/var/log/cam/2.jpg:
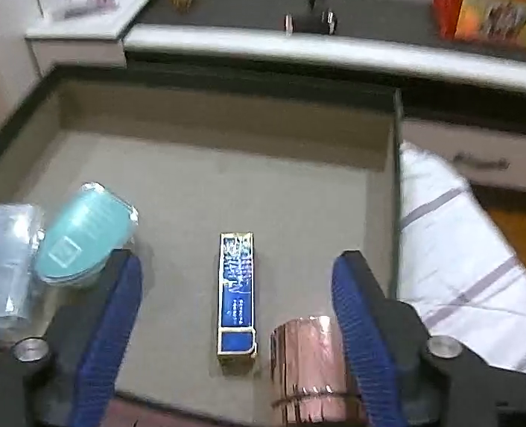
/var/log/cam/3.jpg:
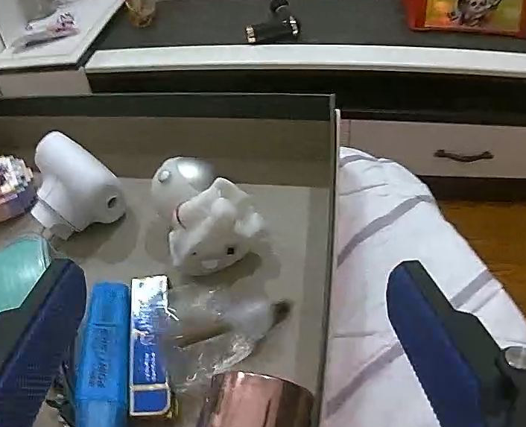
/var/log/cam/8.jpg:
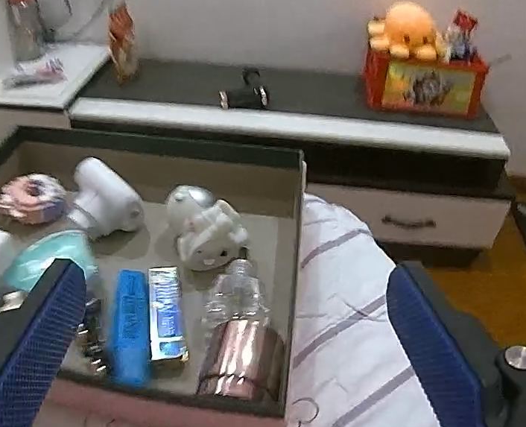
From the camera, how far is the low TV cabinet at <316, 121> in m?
1.136
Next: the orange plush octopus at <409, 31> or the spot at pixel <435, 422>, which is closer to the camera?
spot at pixel <435, 422>
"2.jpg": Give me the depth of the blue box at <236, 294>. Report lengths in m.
0.254
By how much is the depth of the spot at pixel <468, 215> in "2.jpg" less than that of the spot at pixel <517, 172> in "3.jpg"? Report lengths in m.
0.784
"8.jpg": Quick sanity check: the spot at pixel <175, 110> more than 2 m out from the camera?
no
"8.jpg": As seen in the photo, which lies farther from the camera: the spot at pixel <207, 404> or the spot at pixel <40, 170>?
spot at pixel <40, 170>
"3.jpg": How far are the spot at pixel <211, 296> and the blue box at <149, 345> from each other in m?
0.048
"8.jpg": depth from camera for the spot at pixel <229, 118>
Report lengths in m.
1.127
